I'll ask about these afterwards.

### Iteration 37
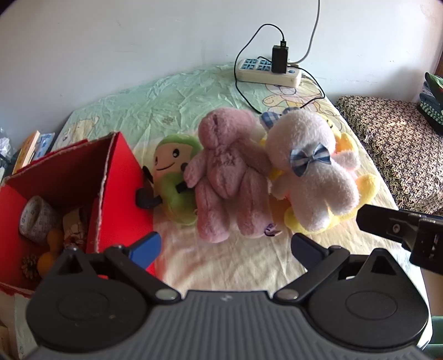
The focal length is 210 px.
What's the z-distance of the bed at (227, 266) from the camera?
24.6 centimeters

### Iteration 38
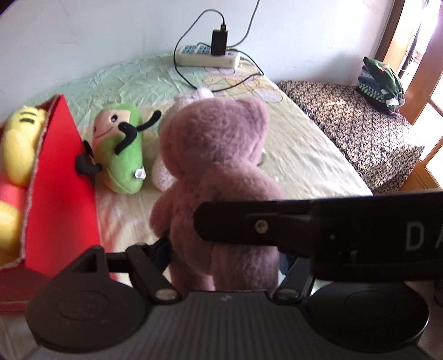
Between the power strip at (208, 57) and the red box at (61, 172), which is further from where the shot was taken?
the power strip
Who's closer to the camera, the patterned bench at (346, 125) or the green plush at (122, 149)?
the green plush
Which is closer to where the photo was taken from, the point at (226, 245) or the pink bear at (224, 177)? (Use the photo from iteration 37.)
the pink bear at (224, 177)
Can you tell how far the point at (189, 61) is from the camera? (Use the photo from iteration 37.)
53.1 centimeters
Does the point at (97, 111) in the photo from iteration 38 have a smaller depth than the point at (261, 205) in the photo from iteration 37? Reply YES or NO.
NO
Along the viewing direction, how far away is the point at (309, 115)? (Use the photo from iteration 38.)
60.6 centimeters
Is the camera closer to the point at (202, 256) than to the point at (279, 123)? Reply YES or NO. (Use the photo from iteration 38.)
YES
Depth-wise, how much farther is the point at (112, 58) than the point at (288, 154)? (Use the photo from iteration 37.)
26.6 centimeters
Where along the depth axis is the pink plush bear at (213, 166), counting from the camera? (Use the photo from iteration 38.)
10.2 centimeters
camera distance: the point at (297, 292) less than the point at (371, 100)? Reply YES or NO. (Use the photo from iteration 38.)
YES
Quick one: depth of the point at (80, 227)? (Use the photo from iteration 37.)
25.3 centimeters
